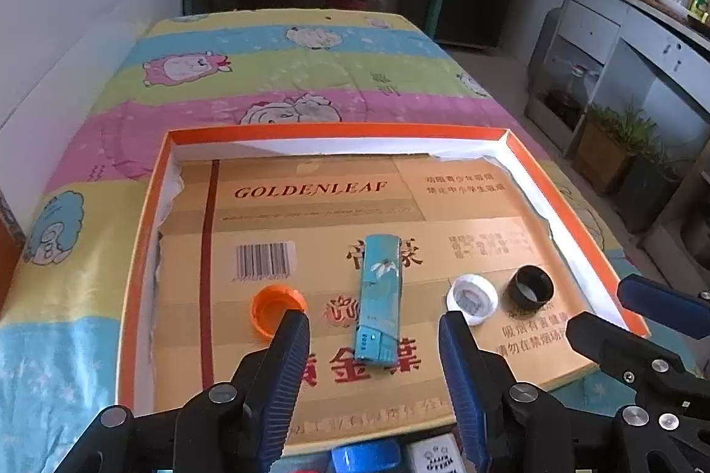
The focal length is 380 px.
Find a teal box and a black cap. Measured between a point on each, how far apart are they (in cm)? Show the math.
Teal box: pixel (379, 306), depth ≈ 20.4 cm
Black cap: pixel (532, 286), depth ≈ 23.8 cm
Offset in the image plane ≈ 10.2 cm
Depth offset = 23.8 − 20.4 = 3.4 cm
Straight-line distance = √(offset in the image plane² + depth offset²) = √(10.2² + 3.4²) = 10.8 cm
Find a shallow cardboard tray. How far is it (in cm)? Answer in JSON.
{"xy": [334, 132], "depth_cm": 29.9}
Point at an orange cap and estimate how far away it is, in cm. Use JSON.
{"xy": [272, 308], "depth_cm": 19.7}
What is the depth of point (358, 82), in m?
0.432
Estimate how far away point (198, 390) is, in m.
0.164
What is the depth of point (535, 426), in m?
0.065
